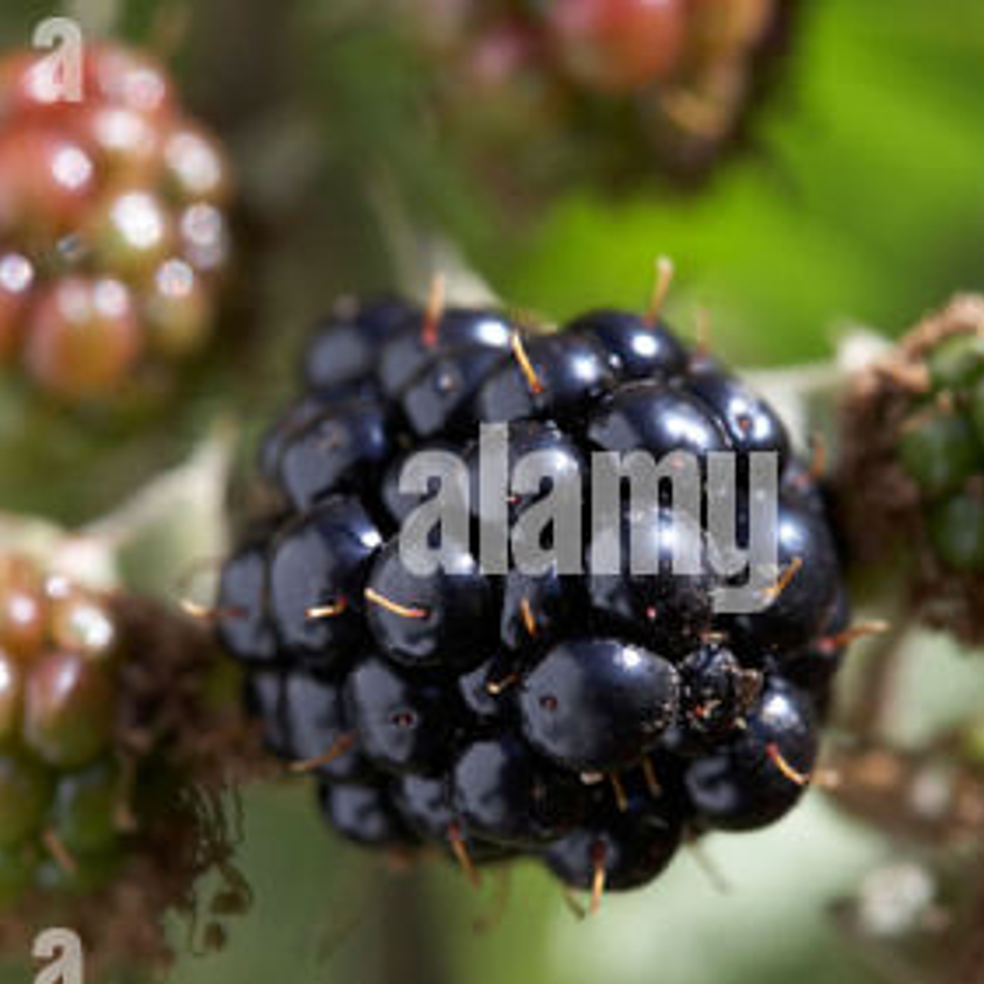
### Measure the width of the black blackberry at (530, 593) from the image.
2.0 cm

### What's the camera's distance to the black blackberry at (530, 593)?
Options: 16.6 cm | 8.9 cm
8.9 cm

